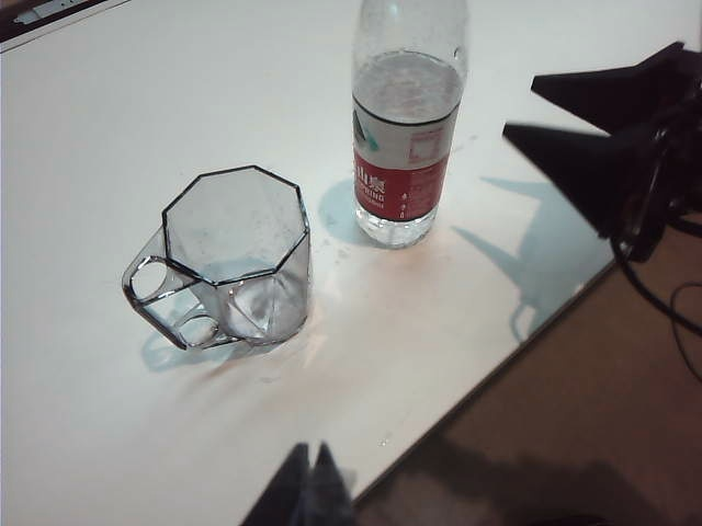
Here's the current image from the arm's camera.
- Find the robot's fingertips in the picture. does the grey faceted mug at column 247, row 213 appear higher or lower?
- higher
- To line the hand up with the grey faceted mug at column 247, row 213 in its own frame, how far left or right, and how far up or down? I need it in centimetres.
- left: 7 cm, then down: 5 cm
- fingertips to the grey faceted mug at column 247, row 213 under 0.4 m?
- yes
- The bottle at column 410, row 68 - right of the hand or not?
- yes
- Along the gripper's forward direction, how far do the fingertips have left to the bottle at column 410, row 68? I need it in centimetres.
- 22 cm
